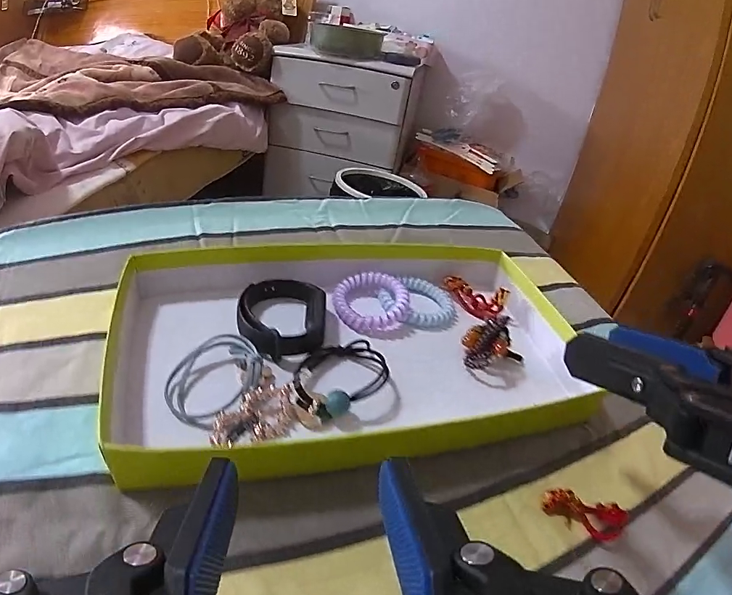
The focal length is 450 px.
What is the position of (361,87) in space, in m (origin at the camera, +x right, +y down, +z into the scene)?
(0.002, -0.573, 1.120)

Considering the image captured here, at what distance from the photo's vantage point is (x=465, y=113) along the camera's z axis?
147.0 cm

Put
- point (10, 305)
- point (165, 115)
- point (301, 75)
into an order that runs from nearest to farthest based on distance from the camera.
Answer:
1. point (10, 305)
2. point (165, 115)
3. point (301, 75)

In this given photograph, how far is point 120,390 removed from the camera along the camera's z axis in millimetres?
193

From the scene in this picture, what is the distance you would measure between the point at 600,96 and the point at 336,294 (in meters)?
1.522

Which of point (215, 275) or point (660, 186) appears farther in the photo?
point (660, 186)

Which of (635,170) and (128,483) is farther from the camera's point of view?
(635,170)

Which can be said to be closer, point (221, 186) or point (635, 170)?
point (635, 170)

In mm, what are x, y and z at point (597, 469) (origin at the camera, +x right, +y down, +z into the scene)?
(144, 98, 231)

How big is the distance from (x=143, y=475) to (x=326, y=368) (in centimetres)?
12.0

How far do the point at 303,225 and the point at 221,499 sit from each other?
31.2 cm

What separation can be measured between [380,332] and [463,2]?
1.531 meters

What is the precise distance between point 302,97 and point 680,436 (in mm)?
1250

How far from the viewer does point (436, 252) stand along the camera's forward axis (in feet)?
1.097

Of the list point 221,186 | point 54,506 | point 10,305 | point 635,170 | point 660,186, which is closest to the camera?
point 54,506

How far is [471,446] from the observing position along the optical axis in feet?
0.732

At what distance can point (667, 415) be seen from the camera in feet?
0.357

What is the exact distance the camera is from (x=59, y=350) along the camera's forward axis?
21.8 cm

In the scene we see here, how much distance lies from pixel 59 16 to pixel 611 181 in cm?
239.0

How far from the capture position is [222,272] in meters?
0.282

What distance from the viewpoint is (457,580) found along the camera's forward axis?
0.071m

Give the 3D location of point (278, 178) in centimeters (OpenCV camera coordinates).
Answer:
(-25.9, -37.2, 132.4)

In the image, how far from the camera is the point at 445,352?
0.928ft
